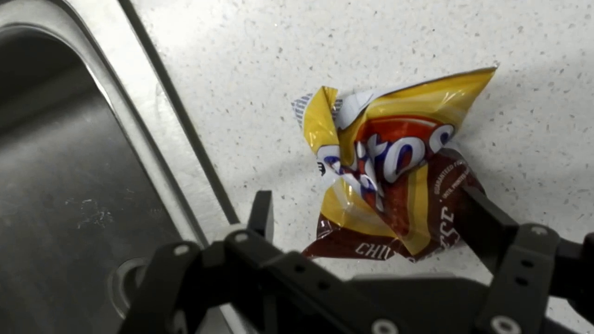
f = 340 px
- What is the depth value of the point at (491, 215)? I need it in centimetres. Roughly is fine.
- 13 cm from the camera.
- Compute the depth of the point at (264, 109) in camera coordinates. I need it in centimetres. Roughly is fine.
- 22 cm or so.
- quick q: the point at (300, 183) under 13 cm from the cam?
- no
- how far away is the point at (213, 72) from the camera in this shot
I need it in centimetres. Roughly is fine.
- Its depth is about 21 cm.
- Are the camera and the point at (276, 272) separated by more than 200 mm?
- no
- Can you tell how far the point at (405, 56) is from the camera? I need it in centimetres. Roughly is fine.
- Depth: 20 cm.
